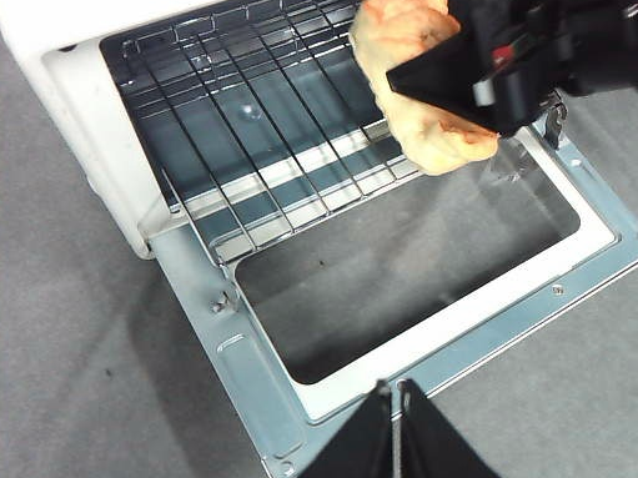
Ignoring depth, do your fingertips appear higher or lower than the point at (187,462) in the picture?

higher

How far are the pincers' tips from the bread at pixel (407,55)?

roughly 22.9cm

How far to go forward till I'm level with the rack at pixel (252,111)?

roughly 29.7cm

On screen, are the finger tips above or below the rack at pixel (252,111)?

below

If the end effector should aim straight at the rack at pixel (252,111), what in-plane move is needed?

left by 10.2cm / up by 3.1cm

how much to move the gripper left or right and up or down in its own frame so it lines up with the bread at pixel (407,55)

right by 0.6cm / up by 6.9cm

